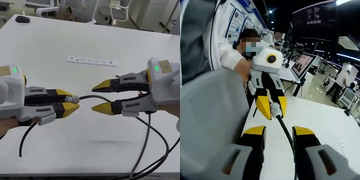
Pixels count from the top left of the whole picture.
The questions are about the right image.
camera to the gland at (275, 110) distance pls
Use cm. ~15.2 centimetres
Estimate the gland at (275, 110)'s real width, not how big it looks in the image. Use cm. ~1.9 centimetres
